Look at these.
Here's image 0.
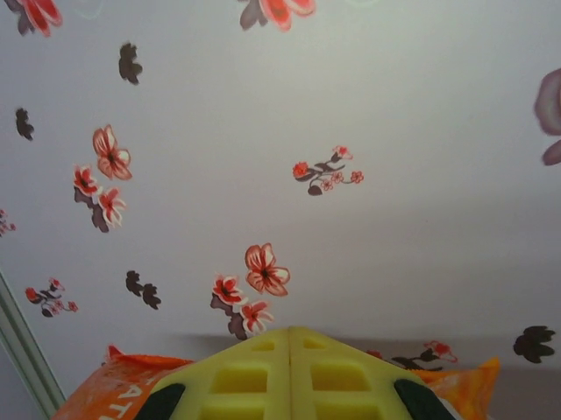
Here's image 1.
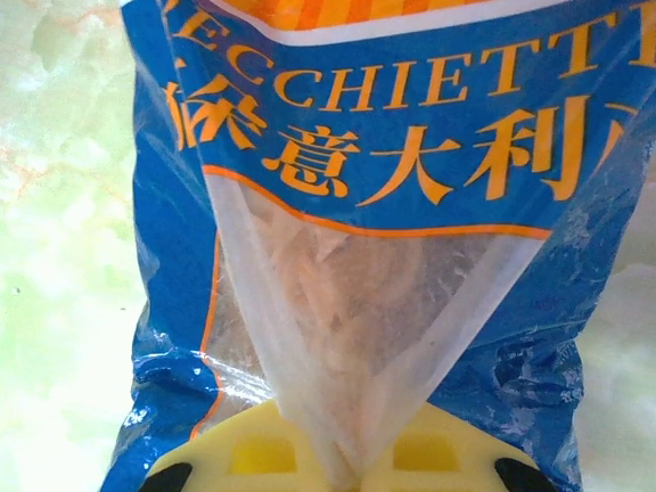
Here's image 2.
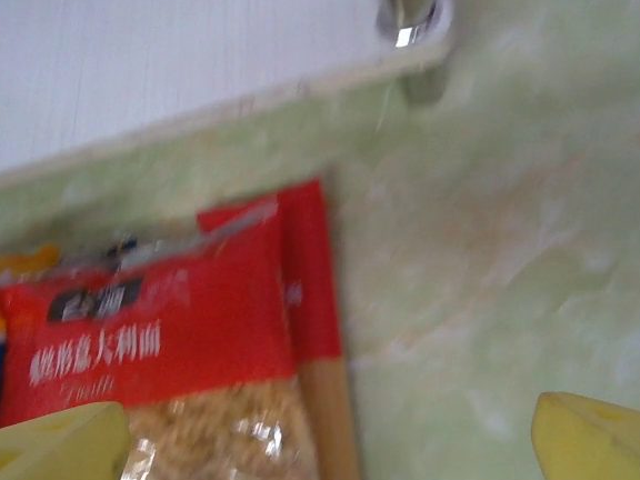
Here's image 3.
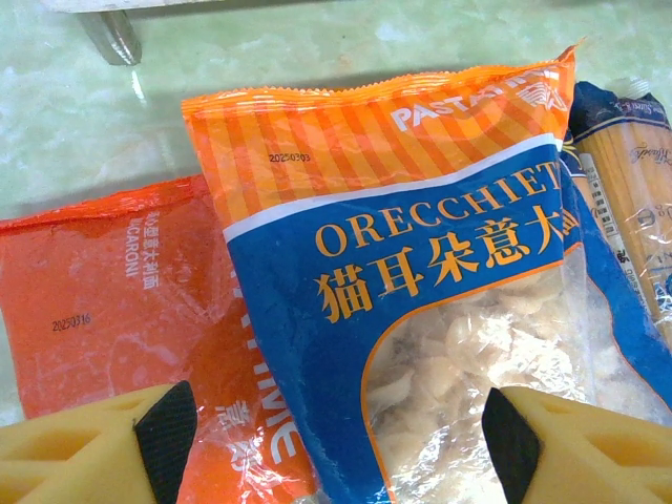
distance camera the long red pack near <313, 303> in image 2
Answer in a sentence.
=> The long red pack near <313, 303> in image 2 appears at a camera distance of 231 mm.
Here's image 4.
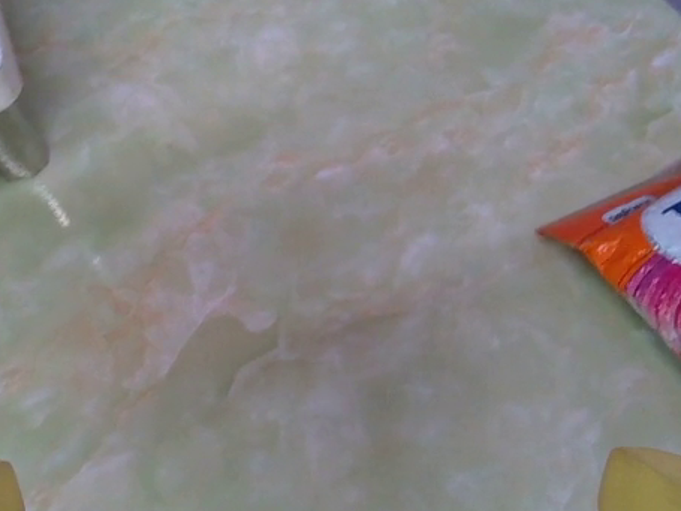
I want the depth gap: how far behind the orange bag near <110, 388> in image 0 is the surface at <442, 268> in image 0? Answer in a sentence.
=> Along the depth axis, the surface at <442, 268> in image 0 lies beyond the orange bag near <110, 388> in image 0 by 52 mm.
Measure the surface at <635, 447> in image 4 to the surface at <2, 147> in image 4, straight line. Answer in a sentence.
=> Between the surface at <635, 447> in image 4 and the surface at <2, 147> in image 4, the distance is 283 mm.
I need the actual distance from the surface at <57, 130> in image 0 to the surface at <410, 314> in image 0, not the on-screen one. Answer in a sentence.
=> The actual distance between the surface at <57, 130> in image 0 and the surface at <410, 314> in image 0 is close to 485 mm.
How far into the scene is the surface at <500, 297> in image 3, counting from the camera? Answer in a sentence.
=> From where the picture was taken, the surface at <500, 297> in image 3 is about 133 mm away.
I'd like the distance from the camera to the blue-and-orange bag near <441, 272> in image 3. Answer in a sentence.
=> The blue-and-orange bag near <441, 272> in image 3 is at a depth of 133 mm.
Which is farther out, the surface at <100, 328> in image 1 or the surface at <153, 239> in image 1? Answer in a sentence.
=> Given the surface at <100, 328> in image 1 and the surface at <153, 239> in image 1, the farther one from the lens is the surface at <100, 328> in image 1.
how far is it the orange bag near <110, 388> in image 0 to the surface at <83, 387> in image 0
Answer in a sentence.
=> distance from the orange bag near <110, 388> in image 0 to the surface at <83, 387> in image 0 is roughly 47 mm
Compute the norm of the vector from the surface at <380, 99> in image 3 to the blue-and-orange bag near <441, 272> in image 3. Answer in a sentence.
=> The vector from the surface at <380, 99> in image 3 to the blue-and-orange bag near <441, 272> in image 3 has a length of 86 mm.
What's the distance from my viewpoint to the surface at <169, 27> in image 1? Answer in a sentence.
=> The surface at <169, 27> in image 1 is at a depth of 112 mm.
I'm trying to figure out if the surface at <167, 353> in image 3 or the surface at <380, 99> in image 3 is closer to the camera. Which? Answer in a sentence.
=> Checking the surface at <167, 353> in image 3 against the surface at <380, 99> in image 3, the one with less depth is the surface at <167, 353> in image 3.
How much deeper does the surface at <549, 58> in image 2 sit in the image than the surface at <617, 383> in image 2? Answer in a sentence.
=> Depth-wise, the surface at <549, 58> in image 2 exceeds the surface at <617, 383> in image 2 by 53 mm.
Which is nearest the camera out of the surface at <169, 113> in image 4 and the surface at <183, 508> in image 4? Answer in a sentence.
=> When the surface at <169, 113> in image 4 and the surface at <183, 508> in image 4 are compared by distance to the camera, the closer is the surface at <183, 508> in image 4.
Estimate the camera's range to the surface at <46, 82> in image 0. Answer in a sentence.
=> The camera depth at the surface at <46, 82> in image 0 is 421 mm.
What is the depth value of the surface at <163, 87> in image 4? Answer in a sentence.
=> From where the picture was taken, the surface at <163, 87> in image 4 is about 291 mm away.
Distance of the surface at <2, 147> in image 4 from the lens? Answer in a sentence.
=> Seen from the camera, the surface at <2, 147> in image 4 lies at a depth of 246 mm.
